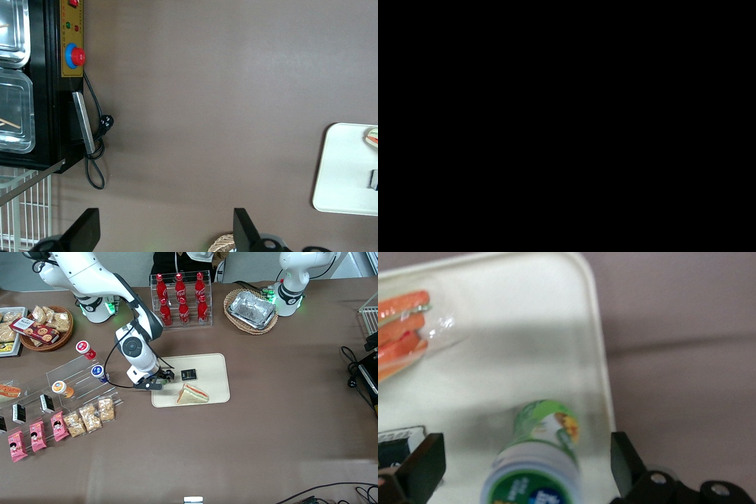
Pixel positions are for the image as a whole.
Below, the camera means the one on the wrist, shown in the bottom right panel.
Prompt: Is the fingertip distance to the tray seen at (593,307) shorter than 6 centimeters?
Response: no

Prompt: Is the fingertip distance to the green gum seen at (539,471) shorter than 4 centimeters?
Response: yes

